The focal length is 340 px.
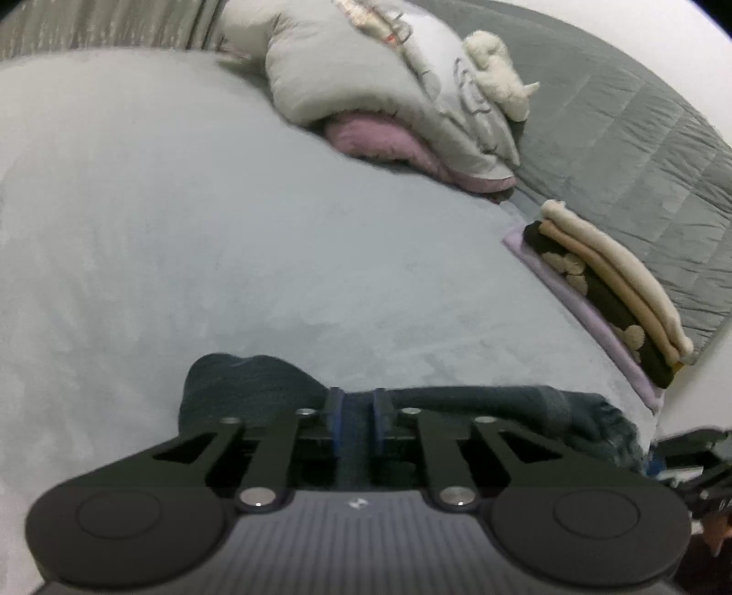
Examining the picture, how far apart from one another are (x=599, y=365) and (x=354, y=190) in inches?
17.93

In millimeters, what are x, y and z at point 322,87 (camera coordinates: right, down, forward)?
(-63, -403, 498)

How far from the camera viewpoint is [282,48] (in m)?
0.531

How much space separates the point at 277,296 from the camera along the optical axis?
24.7 cm

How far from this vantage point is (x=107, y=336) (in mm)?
162

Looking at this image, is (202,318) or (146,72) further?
(146,72)

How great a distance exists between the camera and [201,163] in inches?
13.14

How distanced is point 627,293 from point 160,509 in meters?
0.623

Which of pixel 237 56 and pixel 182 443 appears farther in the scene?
pixel 237 56

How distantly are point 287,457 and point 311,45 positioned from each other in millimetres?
705

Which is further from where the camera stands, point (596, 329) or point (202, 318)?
point (596, 329)

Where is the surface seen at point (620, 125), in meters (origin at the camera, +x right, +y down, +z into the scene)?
(0.689, -0.502, 0.585)

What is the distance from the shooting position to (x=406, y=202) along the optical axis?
0.487 metres

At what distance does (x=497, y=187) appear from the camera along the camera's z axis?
73.6 centimetres

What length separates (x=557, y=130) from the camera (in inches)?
27.64

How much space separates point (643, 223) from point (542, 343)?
1.802ft

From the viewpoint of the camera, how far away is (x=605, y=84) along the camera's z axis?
0.589 metres

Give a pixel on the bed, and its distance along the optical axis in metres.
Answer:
(229, 228), 0.277 metres
